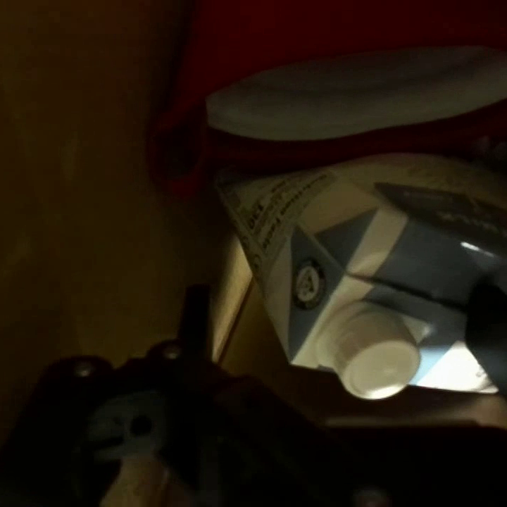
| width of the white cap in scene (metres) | 0.03 |
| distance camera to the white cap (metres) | 0.15 |
